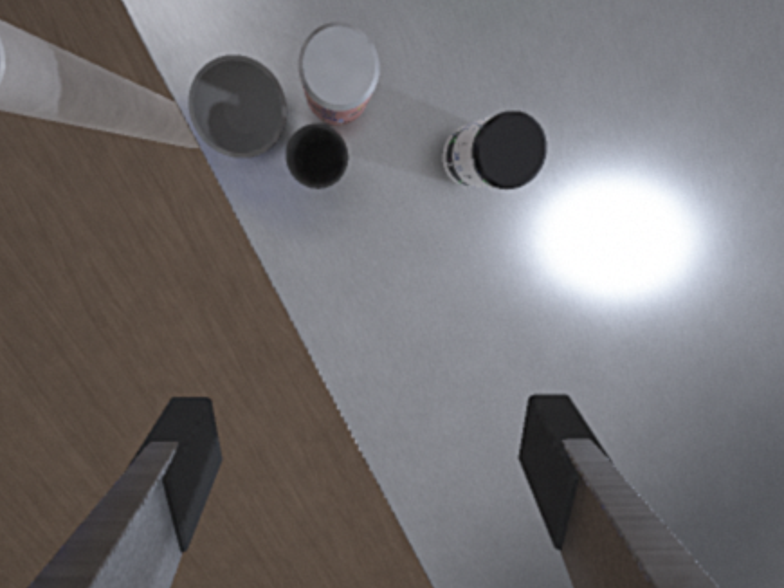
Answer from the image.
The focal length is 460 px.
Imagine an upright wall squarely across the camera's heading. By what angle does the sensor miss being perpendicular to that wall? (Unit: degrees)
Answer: 16 degrees
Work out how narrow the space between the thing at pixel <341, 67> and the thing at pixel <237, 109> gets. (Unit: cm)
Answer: 2.0 centimetres
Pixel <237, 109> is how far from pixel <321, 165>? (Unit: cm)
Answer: 10.4 centimetres
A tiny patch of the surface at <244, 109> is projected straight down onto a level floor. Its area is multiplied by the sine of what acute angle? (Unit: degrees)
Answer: 90 degrees
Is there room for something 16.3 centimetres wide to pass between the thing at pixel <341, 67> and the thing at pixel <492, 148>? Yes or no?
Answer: no
